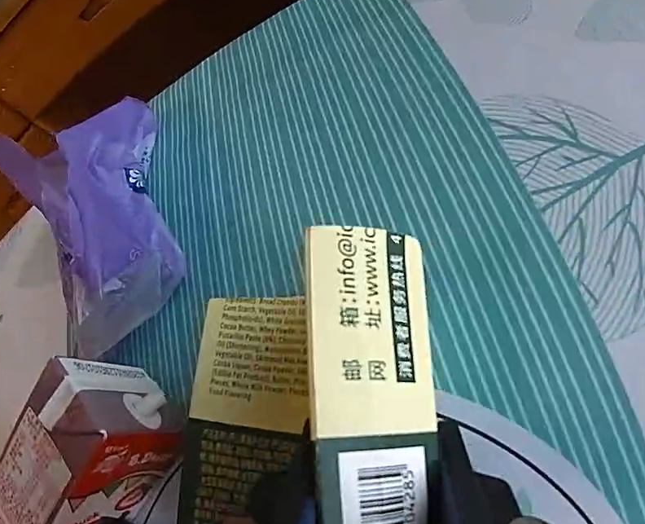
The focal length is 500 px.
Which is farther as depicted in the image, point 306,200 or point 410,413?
point 306,200

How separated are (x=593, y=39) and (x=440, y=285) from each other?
119 millimetres

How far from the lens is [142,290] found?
0.185 meters

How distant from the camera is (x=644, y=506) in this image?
100 mm

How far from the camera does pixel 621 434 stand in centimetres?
11.1

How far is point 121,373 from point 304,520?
0.116m

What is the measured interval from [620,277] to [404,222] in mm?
75

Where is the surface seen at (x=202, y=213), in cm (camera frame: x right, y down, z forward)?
(-5.5, -2.3, 22.3)

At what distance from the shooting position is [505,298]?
0.143 m

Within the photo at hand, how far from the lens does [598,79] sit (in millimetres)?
155

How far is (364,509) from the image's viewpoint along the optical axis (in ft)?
0.288

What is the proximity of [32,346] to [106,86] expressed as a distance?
606mm

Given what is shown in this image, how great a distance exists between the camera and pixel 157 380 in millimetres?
199

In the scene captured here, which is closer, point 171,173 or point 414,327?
point 414,327

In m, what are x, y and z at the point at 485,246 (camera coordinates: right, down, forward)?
(0.052, -0.005, 0.153)

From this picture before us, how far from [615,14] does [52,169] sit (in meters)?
0.247

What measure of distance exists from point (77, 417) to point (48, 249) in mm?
192

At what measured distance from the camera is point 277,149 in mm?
216

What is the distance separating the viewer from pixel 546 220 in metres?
0.146

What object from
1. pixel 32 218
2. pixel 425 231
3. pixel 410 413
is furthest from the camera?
pixel 32 218

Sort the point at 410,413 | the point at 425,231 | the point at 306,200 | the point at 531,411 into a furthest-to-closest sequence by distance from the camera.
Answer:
1. the point at 306,200
2. the point at 425,231
3. the point at 531,411
4. the point at 410,413

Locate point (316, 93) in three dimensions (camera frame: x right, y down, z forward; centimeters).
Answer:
(-0.4, -7.7, 21.9)
